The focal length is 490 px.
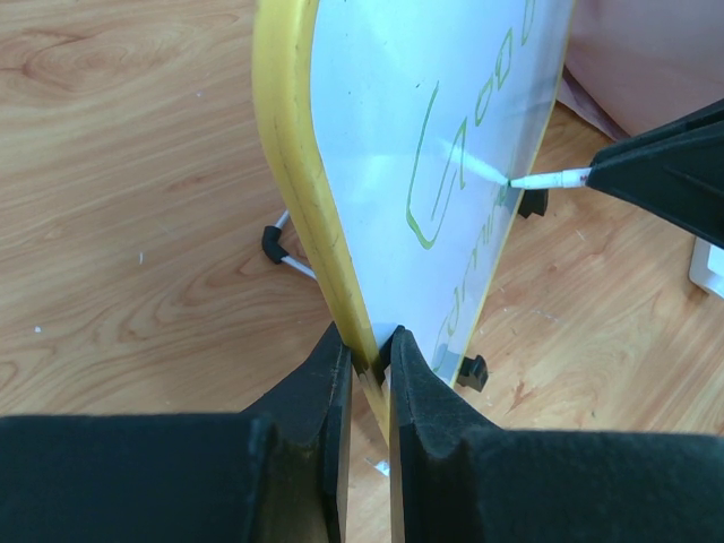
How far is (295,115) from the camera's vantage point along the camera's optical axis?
6.8 centimetres

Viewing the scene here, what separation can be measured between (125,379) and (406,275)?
19.6cm

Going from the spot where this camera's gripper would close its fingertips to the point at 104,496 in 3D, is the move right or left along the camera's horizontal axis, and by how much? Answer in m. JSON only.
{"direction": "left", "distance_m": 0.019}

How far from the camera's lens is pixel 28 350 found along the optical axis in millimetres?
253

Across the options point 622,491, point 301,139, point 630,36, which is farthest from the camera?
point 630,36

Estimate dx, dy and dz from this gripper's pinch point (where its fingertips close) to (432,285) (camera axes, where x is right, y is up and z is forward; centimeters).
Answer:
(2.2, 1.5, 2.2)

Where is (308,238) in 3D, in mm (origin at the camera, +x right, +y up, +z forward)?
(-10, 6, 88)

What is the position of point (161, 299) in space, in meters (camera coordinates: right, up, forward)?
(-0.116, -0.016, 0.284)

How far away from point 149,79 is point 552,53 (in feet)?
0.849

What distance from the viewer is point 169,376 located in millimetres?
271

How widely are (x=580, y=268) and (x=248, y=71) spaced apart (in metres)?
0.306

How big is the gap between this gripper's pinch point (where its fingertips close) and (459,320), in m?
0.117

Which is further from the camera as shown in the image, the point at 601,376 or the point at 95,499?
the point at 601,376

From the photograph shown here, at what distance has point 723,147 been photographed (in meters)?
0.217

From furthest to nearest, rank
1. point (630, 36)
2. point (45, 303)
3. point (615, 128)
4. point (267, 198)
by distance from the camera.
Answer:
1. point (615, 128)
2. point (630, 36)
3. point (267, 198)
4. point (45, 303)

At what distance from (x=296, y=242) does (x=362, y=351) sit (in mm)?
210

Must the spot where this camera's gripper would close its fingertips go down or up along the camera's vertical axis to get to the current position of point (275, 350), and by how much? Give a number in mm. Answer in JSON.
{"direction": "down", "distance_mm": 27}

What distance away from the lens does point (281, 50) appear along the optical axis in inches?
2.47

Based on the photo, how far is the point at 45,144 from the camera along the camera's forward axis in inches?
11.44

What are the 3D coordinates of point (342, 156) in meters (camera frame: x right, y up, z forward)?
(-0.003, 0.020, 0.084)

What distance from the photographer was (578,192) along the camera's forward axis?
434 millimetres

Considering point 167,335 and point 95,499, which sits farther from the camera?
point 167,335

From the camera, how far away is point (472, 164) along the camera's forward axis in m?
0.177

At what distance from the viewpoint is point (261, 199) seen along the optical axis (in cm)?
32.6

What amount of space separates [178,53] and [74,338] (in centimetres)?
20.5

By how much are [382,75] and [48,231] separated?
0.846 ft
